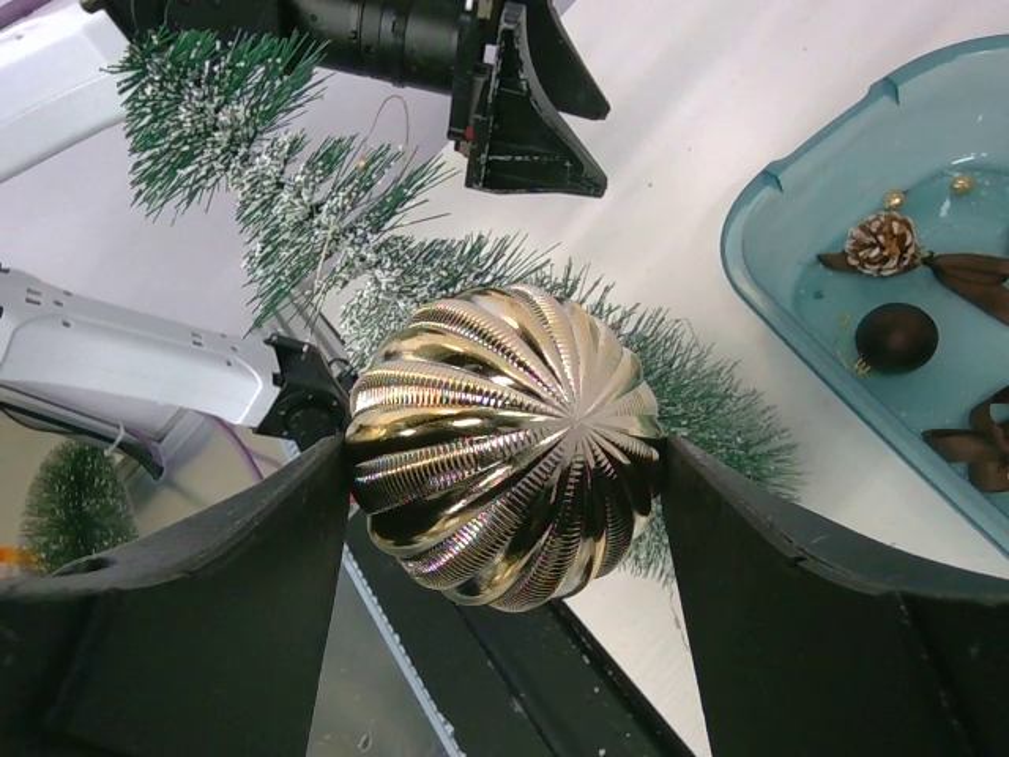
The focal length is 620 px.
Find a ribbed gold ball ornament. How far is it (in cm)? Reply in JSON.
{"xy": [502, 434], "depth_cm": 12.3}
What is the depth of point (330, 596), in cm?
12.9
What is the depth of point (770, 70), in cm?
59.0
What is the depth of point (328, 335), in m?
0.741
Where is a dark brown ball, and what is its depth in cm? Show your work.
Pixel: (899, 335)
Edges: (897, 303), (897, 372)
Size in pixels = 372 - 303 = 69 px
True size ~ 4.5 cm
Depth = focal length * true size / size in pixels = 620 * 4.5 / 69 = 40.4 cm
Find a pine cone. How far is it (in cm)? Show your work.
Pixel: (880, 248)
Edges: (871, 216), (890, 275)
Size in pixels = sqrt((890 - 871)**2 + (275 - 216)**2) = 62 px
True size ~ 4.4 cm
Depth = focal length * true size / size in pixels = 620 * 4.4 / 62 = 44.0 cm
